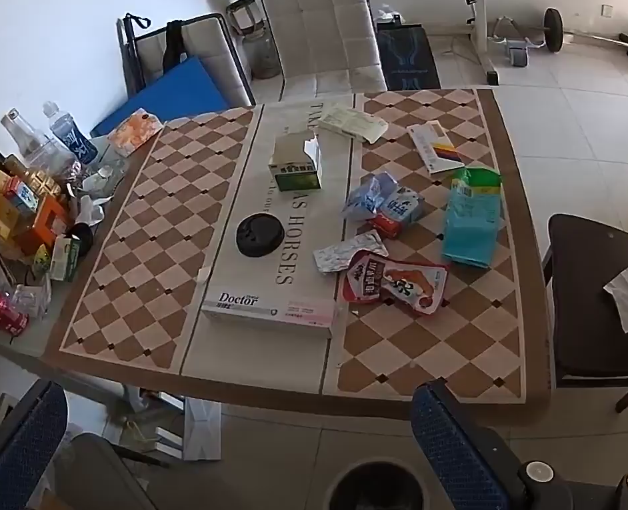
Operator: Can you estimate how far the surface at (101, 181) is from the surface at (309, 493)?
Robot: 104.9 cm.
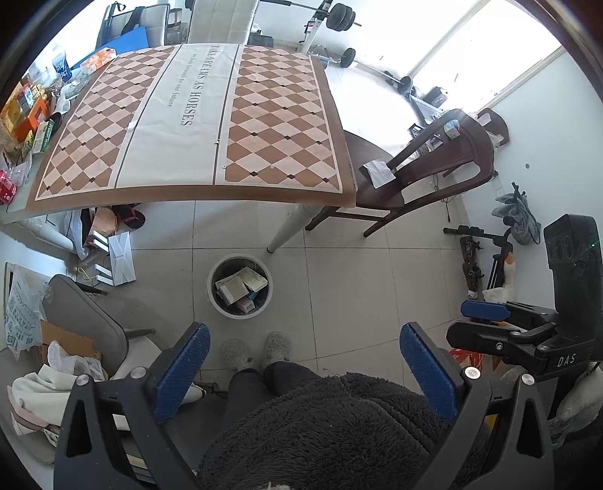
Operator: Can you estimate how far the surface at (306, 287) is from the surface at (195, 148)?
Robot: 92.5 cm.
